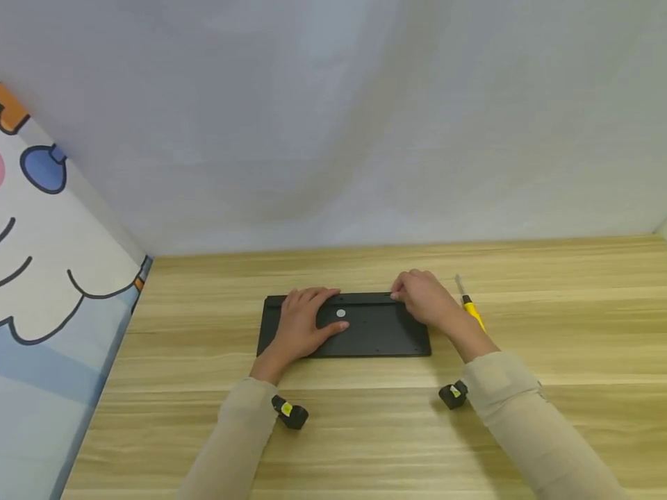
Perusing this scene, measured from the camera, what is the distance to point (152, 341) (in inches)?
24.43

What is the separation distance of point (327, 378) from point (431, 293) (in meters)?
0.22

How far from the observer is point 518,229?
0.67 metres

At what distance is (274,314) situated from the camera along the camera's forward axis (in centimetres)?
62.7

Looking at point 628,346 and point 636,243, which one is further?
point 636,243

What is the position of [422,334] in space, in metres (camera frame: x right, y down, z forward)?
(0.147, 0.155, 0.583)

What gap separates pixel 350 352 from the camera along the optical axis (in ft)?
1.89

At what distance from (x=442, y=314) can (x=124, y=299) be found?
0.57 m

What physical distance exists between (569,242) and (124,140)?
2.625 ft

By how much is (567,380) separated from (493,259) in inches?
9.58

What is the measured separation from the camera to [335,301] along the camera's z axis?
619 mm

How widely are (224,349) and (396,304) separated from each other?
1.012 ft

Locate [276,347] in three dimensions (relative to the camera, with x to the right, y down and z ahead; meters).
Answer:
(-0.085, 0.160, 0.523)

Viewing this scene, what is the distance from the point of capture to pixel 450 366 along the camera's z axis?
1.822 feet

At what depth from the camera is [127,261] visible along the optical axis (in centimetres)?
66.7

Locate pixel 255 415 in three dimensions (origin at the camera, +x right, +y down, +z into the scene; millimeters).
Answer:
(-94, 222, 428)

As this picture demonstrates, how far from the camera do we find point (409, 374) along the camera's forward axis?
0.55 metres

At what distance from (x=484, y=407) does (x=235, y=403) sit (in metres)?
0.30

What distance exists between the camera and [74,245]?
0.56m
